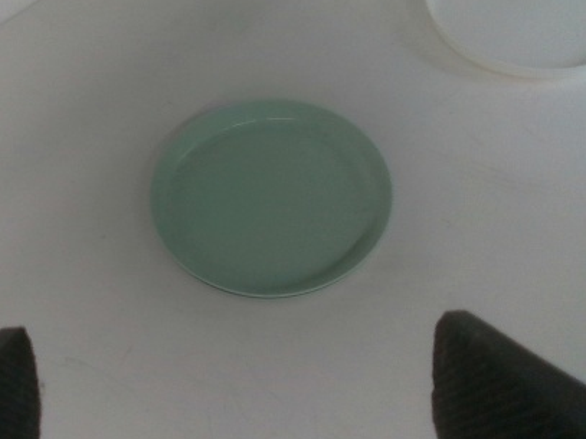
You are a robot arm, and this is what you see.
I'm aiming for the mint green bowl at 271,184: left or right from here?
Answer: The answer is right.
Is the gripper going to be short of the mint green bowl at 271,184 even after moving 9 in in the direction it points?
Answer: Yes.
